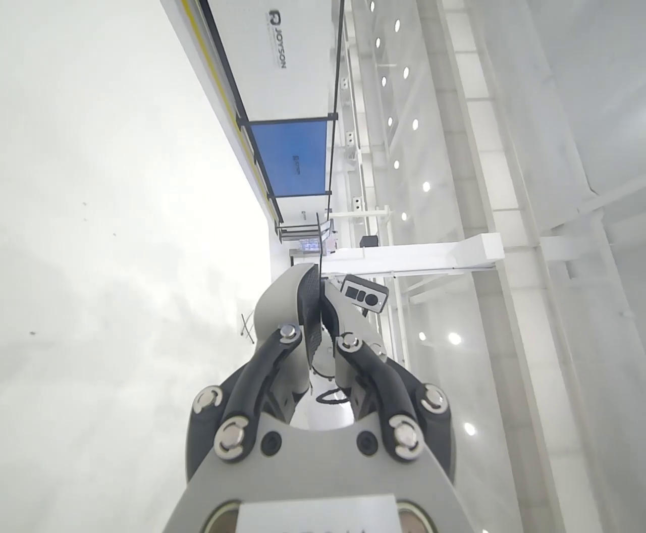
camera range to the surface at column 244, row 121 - 7.1 ft
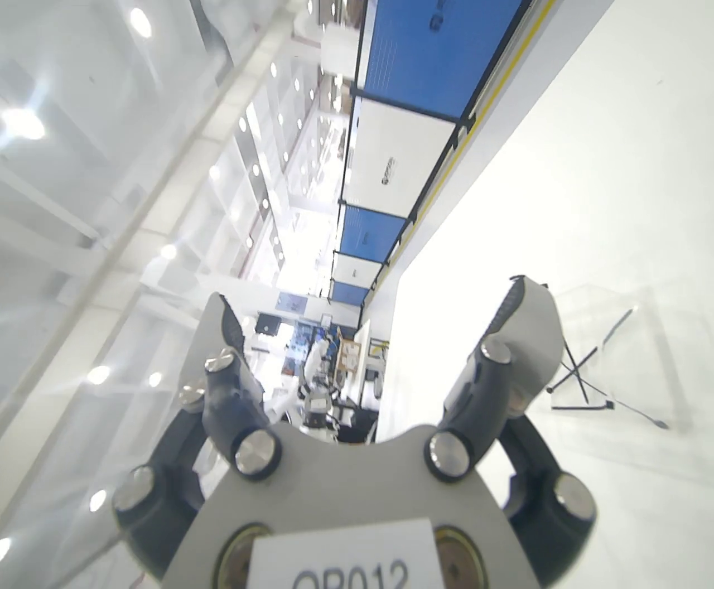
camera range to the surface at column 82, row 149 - 14.1 ft
